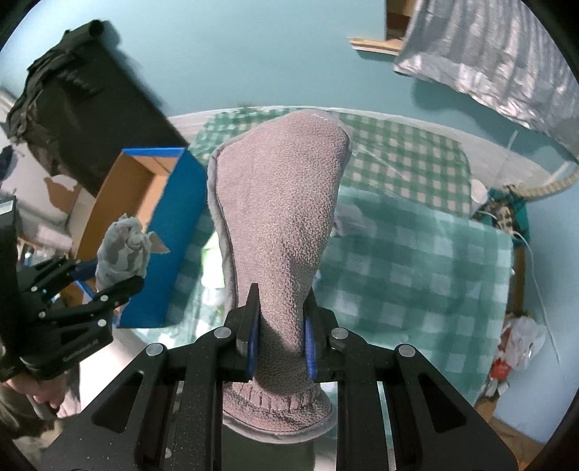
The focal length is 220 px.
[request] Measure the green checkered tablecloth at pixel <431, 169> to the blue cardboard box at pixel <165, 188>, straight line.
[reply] 82 cm
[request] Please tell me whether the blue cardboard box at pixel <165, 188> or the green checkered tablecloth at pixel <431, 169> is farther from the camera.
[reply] The green checkered tablecloth
